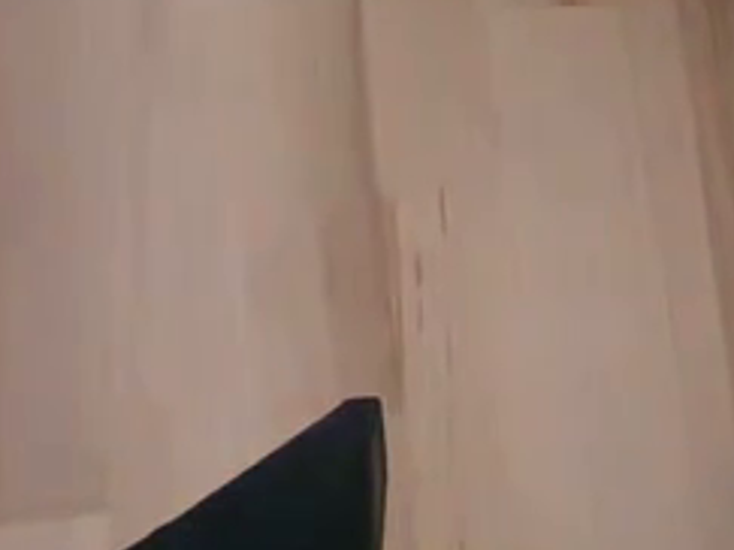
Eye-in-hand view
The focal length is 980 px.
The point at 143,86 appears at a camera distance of 34.3 cm.
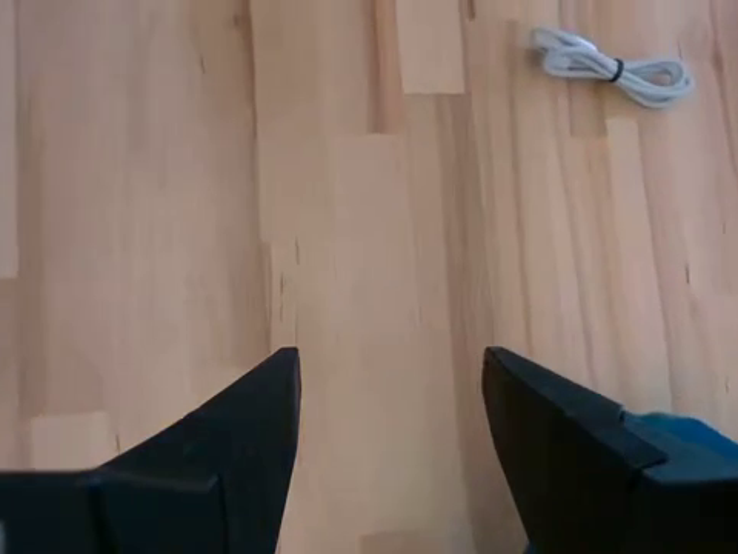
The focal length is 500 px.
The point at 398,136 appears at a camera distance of 32.0 cm.
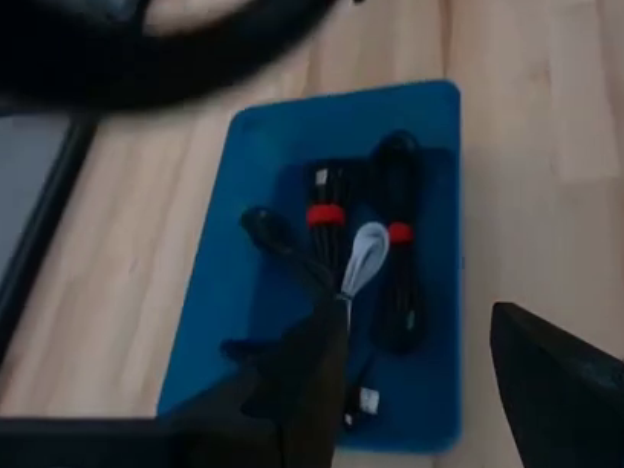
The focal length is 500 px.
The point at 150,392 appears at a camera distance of 40.8 cm.
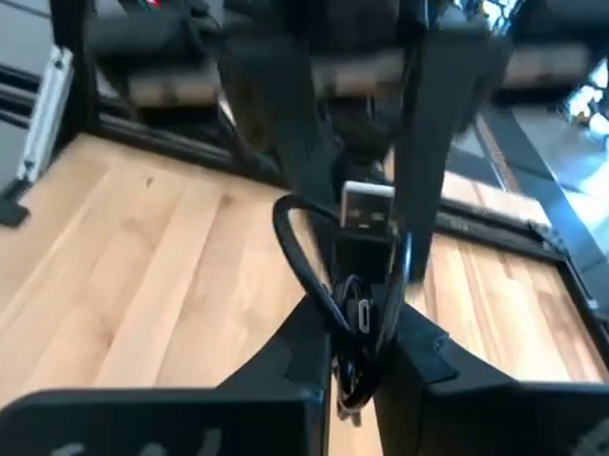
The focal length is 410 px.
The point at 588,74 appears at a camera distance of 15.6 cm.
